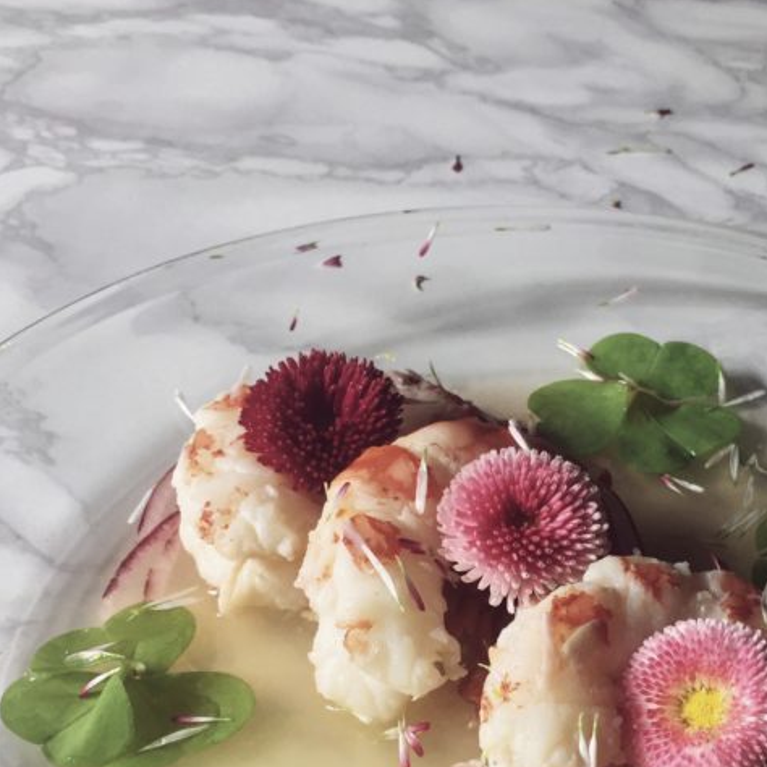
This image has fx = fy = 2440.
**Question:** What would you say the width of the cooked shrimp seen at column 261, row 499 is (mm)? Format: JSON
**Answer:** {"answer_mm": 40}

